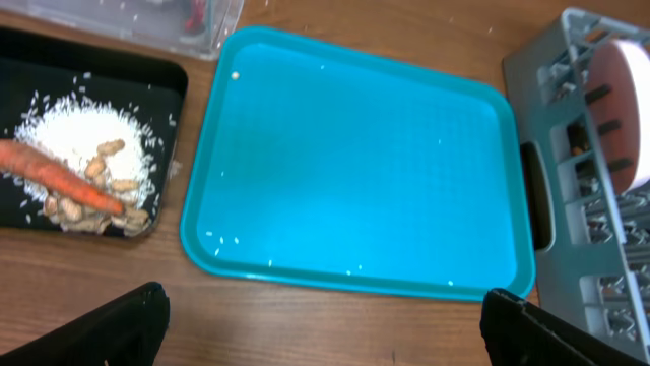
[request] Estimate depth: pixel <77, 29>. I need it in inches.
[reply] approx. 14.3 inches
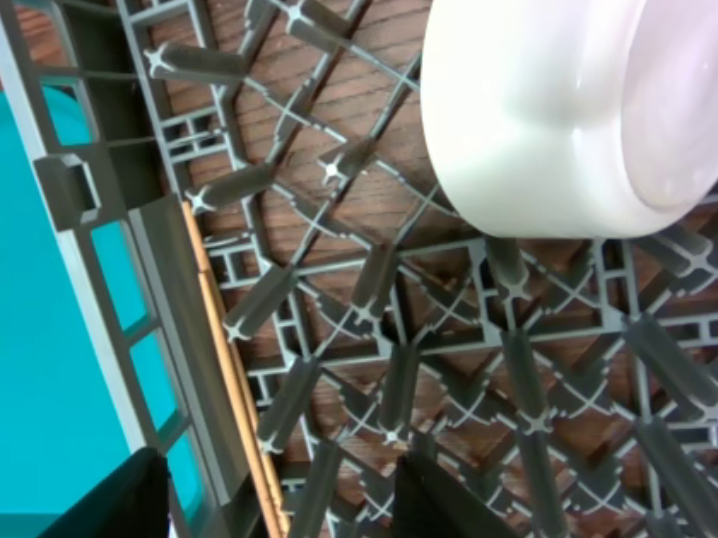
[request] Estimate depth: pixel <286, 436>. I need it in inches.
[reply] approx. 9.2 inches
